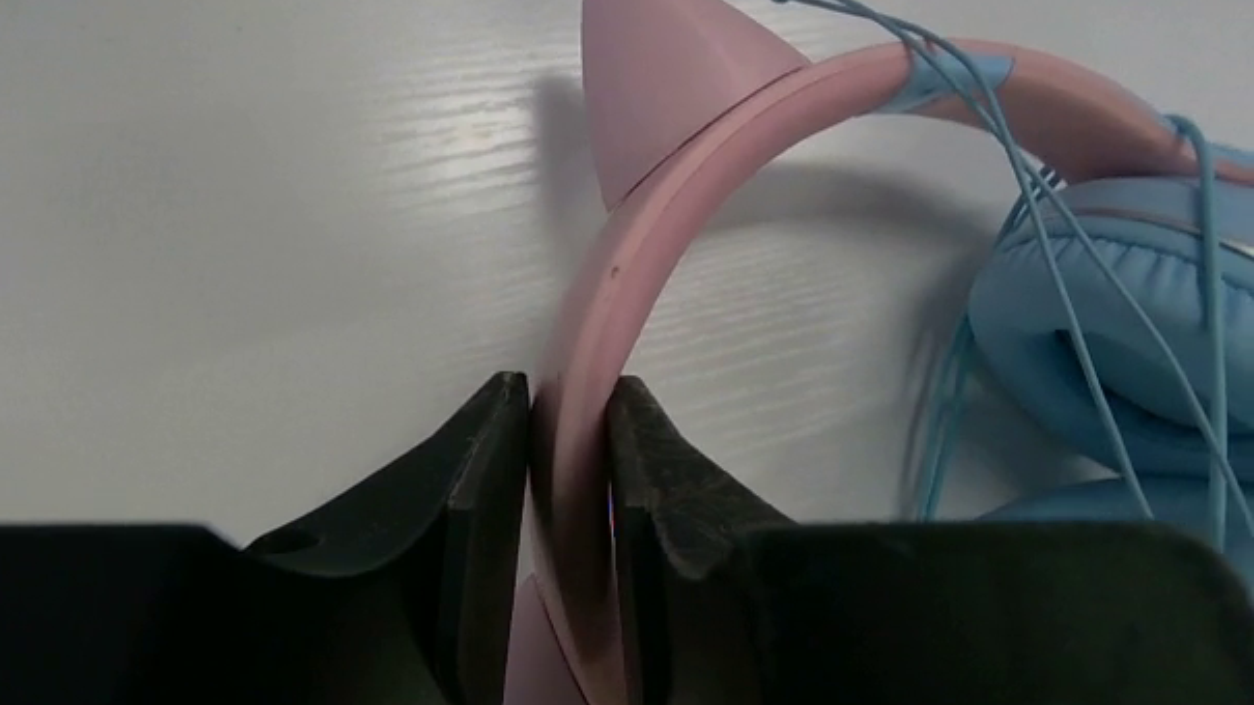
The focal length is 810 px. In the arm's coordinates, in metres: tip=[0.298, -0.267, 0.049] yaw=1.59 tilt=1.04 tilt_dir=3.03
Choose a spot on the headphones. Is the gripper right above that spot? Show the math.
Headphones: pixel (1109, 318)
Going straight down, the gripper lands at: (565, 388)
Gap right in the image ≈ 0.101 m
Gap up in the image ≈ 0.012 m
Image right, in the arm's axes = (cos(yaw), sin(yaw)) = (cos(1.59), sin(1.59)) = (-0.019, 1.000)
Image up, in the arm's axes = (-sin(yaw), cos(yaw)) = (-1.000, -0.019)
Move = gap right * image right + gap up * image up = 0.101 * (-0.019, 1.000) + 0.012 * (-1.000, -0.019) = (-0.014, 0.101) m
New position = tip + move = (0.298, -0.267) + (-0.014, 0.101) = (0.284, -0.166) m
Length of the move = sqrt((-0.014)^2 + 0.101^2) = 0.102 m
Lined up (within 0.02 m)? 0.102 >= 0.02, so no
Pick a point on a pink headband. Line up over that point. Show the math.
Pink headband: pixel (699, 96)
Going straight down, the gripper lands at: (565, 388)
Gap right in the image ≈ 0.020 m
Gap up in the image ≈ 0.049 m
Image right, in the arm's axes = (cos(yaw), sin(yaw)) = (cos(1.59), sin(1.59)) = (-0.019, 1.000)
Image up, in the arm's axes = (-sin(yaw), cos(yaw)) = (-1.000, -0.019)
Move = gap right * image right + gap up * image up = 0.020 * (-0.019, 1.000) + 0.049 * (-1.000, -0.019) = (-0.049, 0.019) m
New position = tip + move = (0.298, -0.267) + (-0.049, 0.019) = (0.249, -0.248) m
Length of the move = sqrt((-0.049)^2 + 0.019^2) = 0.053 m
Lined up before moving (within 0.02 m)? 0.053 >= 0.02, so no
